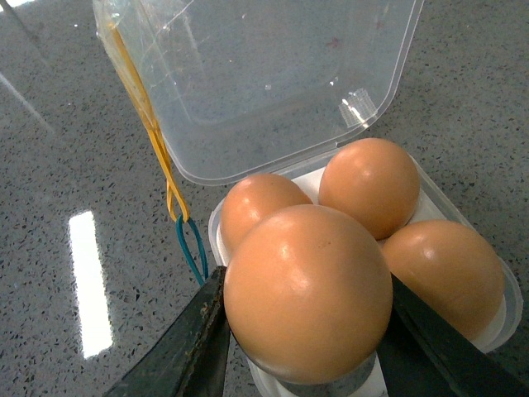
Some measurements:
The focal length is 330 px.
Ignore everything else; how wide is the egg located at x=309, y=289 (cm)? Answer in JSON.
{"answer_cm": 3.9}
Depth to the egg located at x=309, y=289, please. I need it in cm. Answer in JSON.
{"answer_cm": 6.8}
